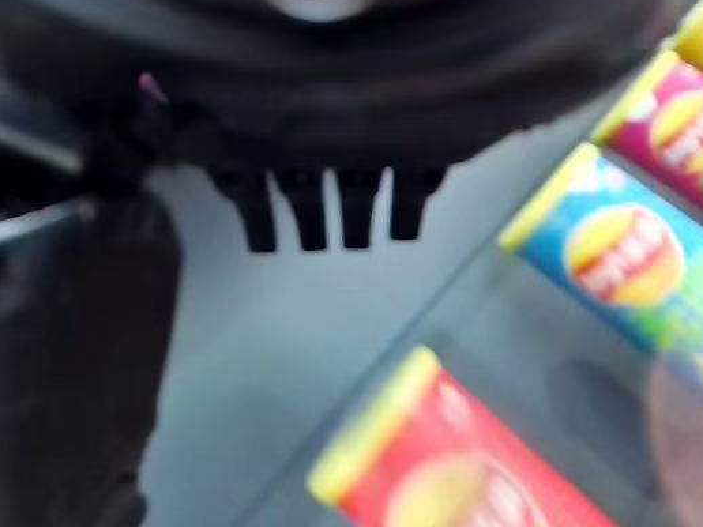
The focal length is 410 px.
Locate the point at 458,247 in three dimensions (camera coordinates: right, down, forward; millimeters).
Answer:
(91, -14, 351)

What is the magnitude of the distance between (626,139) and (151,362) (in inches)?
12.04

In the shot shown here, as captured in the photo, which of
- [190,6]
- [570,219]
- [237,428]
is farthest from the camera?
[237,428]

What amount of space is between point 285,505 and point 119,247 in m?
0.25

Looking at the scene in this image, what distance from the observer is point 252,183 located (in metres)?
0.11

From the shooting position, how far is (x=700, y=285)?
0.613ft

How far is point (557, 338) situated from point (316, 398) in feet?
0.62

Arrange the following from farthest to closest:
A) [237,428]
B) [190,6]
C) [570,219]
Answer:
[237,428]
[570,219]
[190,6]

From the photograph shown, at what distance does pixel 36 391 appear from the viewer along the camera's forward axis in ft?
0.20

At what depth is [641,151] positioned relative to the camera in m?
0.27

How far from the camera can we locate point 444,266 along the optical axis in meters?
0.34

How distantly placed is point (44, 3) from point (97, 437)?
0.229ft

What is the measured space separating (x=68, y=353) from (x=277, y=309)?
0.847 feet

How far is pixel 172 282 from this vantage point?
0.08 metres

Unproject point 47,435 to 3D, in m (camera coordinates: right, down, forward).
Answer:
(-0.049, 0.027, 0.065)

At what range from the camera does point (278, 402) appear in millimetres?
291

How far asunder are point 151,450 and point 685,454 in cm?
31.6

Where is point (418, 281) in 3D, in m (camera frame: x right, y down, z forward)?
(0.055, 0.014, 0.336)

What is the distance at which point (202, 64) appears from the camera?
0.05 m

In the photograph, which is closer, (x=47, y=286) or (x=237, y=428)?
(x=47, y=286)

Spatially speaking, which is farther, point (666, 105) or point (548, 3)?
point (666, 105)

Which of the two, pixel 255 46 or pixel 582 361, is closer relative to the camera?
pixel 255 46

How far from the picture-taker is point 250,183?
0.11 metres
